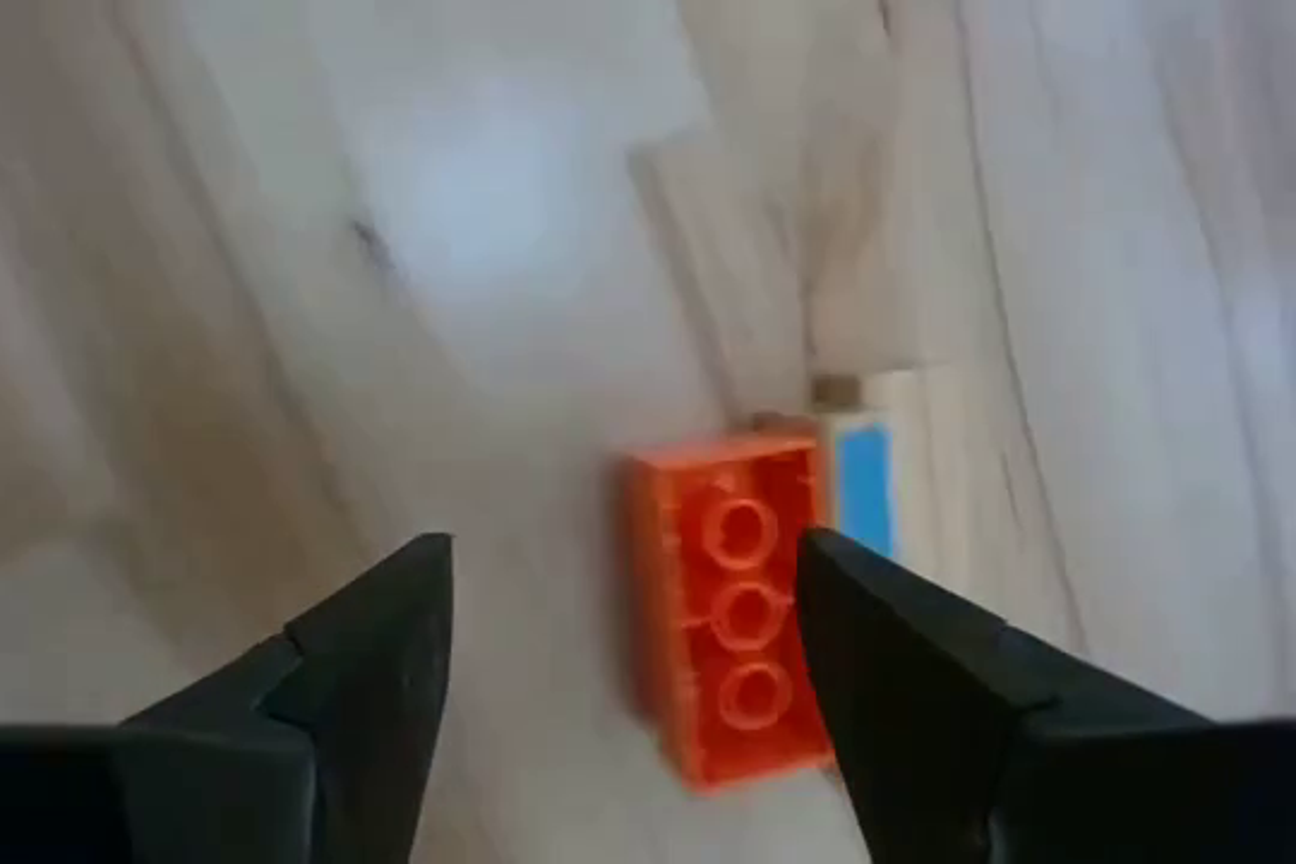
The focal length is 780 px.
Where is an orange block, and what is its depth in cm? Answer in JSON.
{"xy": [728, 493], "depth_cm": 14.7}
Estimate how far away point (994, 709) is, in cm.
6.2
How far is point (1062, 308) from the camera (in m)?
0.182
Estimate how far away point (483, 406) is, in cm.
15.4
